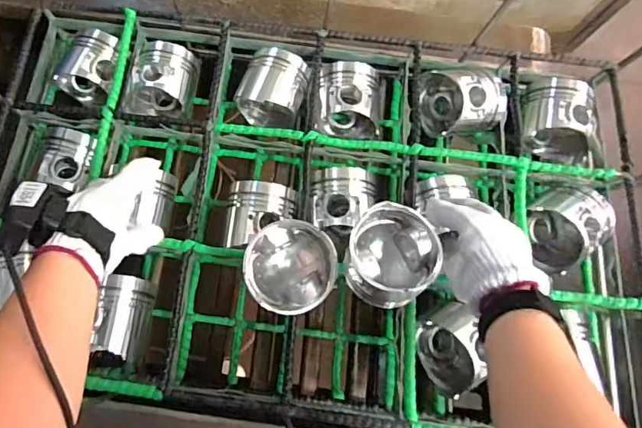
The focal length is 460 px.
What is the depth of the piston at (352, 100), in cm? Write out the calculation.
Endpoints: (350, 61), (350, 139)
Actual span ~ 11.0 cm
Span in the image = 139 - 61 = 78 px
Depth = focal length * actual span / span in the image = 460 * 11.0 / 78 = 64.9 cm
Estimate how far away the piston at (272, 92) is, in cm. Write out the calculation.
Endpoints: (282, 48), (258, 126)
Actual span ~ 11.7 cm
Span in the image = sqrt((282 - 258)**2 + (126 - 48)**2) = 82 px
Depth = focal length * actual span / span in the image = 460 * 11.7 / 82 = 65.6 cm
